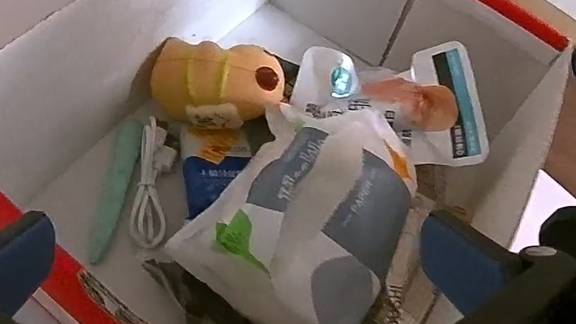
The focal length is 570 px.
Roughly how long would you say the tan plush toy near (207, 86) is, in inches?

Approx. 3.0 in.

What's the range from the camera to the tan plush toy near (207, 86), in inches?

Approx. 12.1 in.

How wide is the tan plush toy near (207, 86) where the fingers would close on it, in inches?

Approx. 1.7 in.

